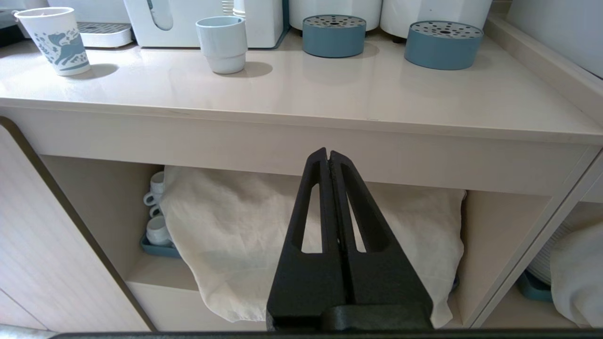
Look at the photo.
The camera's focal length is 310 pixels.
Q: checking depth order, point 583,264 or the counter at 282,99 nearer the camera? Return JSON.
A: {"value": "counter at 282,99"}
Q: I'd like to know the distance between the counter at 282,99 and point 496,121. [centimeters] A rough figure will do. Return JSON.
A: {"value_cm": 27}
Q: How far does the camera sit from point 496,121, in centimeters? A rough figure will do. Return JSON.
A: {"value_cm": 38}
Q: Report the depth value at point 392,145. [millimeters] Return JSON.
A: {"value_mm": 404}
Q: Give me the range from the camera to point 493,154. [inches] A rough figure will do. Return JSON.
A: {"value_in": 15}
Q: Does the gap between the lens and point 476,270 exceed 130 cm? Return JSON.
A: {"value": false}
